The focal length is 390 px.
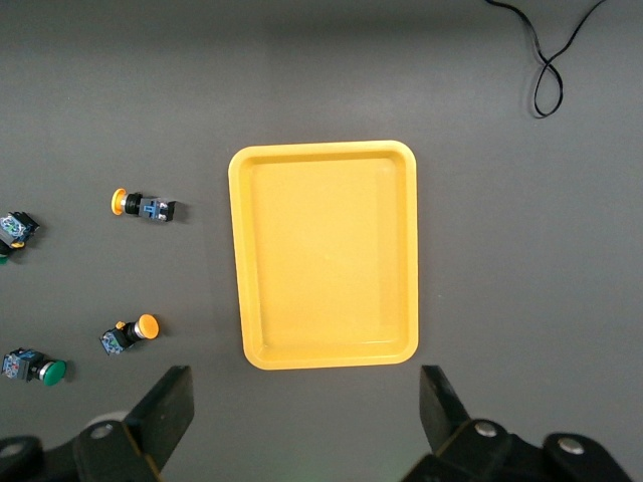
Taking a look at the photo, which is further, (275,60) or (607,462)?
(275,60)

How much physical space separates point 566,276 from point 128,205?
668mm

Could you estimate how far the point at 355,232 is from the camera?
0.59 metres

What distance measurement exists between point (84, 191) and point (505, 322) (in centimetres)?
68.2

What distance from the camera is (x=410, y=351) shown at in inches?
23.26

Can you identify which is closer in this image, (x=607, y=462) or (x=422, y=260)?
(x=607, y=462)

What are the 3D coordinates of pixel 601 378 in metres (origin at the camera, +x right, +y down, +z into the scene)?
(0.451, 0.221, 0.627)

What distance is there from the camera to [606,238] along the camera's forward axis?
0.59m

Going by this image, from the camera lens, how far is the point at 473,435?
104 mm

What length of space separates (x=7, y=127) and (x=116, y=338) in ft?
1.15

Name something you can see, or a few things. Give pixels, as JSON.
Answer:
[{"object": "loose cable", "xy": [548, 65]}]

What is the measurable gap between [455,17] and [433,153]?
0.19 meters

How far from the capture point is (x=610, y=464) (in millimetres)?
91

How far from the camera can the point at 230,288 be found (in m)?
0.60

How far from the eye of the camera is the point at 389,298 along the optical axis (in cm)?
60.5

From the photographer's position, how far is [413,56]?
0.55 m

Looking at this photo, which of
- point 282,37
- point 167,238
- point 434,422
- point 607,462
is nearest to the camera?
point 607,462

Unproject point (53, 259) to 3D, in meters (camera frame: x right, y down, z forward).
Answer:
(-0.420, 0.027, 0.598)
